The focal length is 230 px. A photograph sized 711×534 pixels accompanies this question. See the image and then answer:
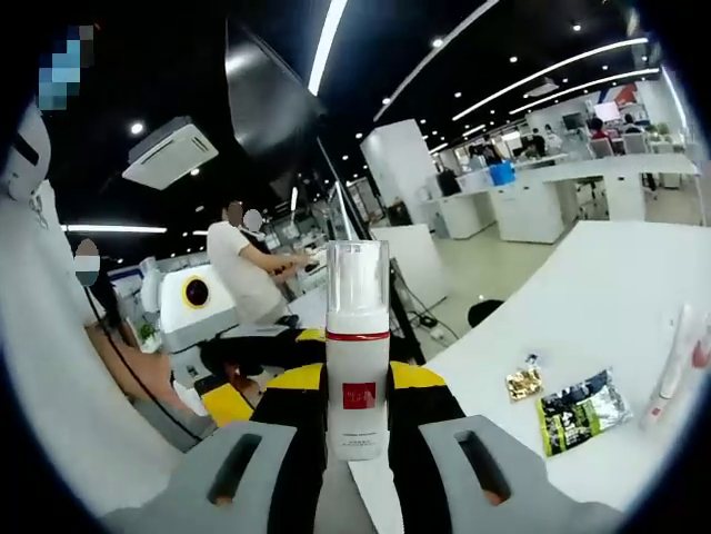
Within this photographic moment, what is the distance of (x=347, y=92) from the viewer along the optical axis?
281.4 cm

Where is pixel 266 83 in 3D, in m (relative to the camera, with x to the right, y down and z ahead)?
(-0.166, -0.324, 0.314)

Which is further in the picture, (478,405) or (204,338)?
(478,405)

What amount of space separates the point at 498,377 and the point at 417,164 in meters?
4.58

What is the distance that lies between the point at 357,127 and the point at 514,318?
460.5 centimetres

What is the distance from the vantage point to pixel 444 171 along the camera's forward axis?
3.28 metres

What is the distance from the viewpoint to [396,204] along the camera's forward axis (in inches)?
182.70

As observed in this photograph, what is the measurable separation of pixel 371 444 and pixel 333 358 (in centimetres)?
6.0

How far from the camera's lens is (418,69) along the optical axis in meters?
2.42

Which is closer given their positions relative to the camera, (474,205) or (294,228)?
(474,205)

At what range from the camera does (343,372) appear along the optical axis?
0.301ft

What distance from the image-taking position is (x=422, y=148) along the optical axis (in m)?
4.27

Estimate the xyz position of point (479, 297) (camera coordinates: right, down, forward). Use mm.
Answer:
(1090, 319, 1885)

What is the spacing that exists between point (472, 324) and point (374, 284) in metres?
1.35

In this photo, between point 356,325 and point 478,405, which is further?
point 478,405

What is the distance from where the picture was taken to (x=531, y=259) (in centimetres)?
193.8

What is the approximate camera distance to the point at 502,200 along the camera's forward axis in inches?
94.00
